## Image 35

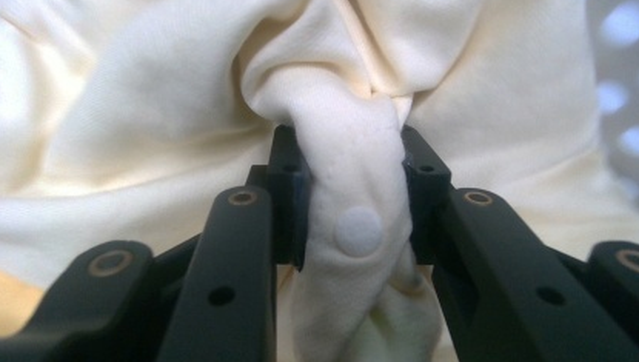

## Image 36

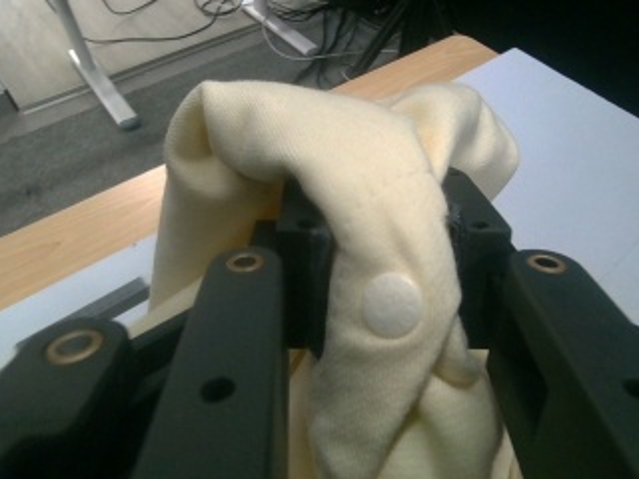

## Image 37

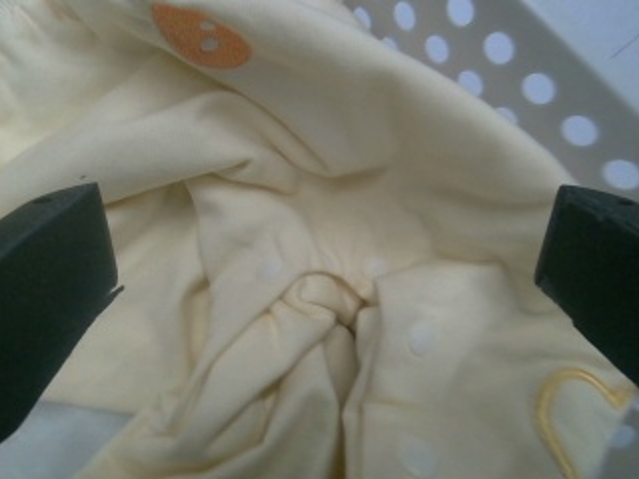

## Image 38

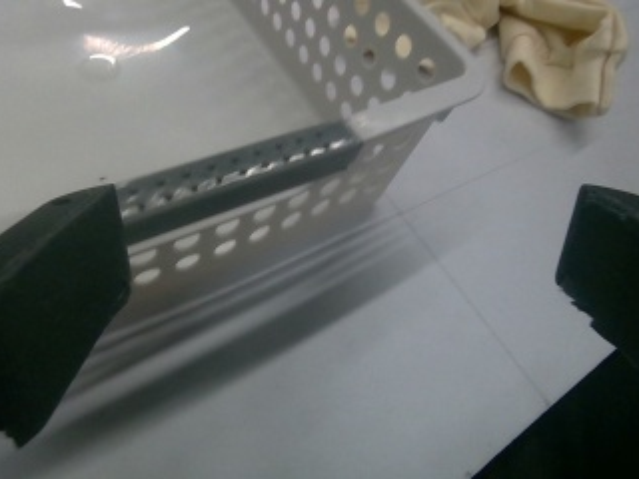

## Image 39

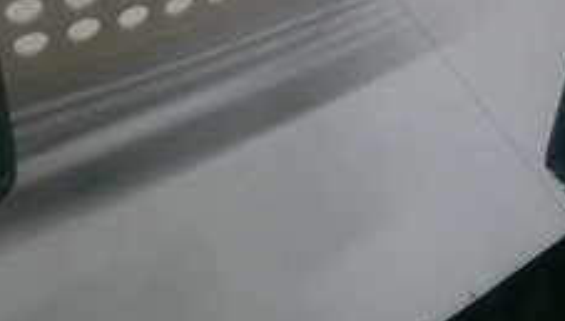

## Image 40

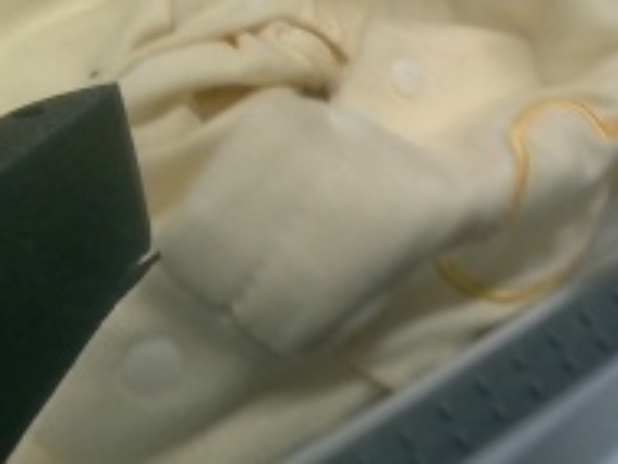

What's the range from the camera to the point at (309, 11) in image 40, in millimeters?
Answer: About 185 millimetres from the camera.
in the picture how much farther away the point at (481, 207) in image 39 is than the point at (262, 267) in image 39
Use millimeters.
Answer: Around 27 millimetres, I think.
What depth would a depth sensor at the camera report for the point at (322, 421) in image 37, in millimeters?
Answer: Its depth is about 115 millimetres.
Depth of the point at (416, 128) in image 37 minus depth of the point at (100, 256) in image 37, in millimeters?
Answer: The gap is 50 millimetres.
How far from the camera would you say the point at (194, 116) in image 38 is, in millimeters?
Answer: Looks like 226 millimetres.
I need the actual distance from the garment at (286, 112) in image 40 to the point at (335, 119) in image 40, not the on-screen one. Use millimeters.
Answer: I get 10 millimetres.
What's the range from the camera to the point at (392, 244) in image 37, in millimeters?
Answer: Roughly 153 millimetres.
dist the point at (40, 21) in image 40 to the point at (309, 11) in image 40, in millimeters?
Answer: Around 75 millimetres, point to point.
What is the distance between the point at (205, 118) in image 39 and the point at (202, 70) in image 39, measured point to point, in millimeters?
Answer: Close to 18 millimetres.
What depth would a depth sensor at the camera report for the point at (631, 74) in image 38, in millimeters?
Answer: Depth: 347 millimetres.
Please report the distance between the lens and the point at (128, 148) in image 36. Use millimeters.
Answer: Maybe 1457 millimetres.
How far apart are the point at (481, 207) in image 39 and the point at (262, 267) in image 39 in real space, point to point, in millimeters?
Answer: Somewhere around 78 millimetres.
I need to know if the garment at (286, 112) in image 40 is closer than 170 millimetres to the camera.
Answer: Yes
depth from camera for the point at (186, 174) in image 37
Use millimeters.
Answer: Its depth is about 138 millimetres.
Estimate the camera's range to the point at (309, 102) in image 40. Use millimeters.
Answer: Close to 126 millimetres.
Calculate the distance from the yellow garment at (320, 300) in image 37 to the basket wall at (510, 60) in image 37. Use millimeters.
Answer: approx 85 millimetres
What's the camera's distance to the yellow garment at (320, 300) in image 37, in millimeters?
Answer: Looks like 135 millimetres.
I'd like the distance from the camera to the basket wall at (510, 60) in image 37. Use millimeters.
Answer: 117 millimetres.
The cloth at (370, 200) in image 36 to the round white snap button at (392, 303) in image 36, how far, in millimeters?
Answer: They're about 20 millimetres apart.
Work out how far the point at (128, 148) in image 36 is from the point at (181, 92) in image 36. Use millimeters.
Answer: About 329 millimetres apart.
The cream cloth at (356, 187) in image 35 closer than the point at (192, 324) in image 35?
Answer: No
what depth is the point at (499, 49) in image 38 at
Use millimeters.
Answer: Estimated at 320 millimetres.
